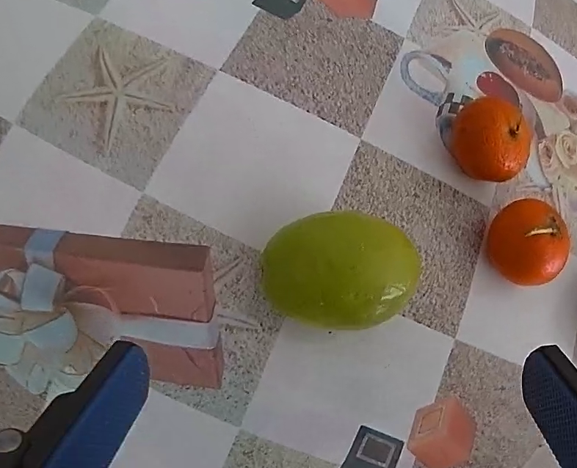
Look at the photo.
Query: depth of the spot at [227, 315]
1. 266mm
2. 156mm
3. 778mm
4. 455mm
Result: 2
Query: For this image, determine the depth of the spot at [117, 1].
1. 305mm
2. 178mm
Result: 2
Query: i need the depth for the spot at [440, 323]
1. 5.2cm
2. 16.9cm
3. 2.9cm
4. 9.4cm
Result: 2
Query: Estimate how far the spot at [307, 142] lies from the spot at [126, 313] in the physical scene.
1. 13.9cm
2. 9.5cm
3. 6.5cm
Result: 2
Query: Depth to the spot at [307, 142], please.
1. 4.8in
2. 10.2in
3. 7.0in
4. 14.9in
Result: 3
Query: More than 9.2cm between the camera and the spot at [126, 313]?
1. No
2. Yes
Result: 2
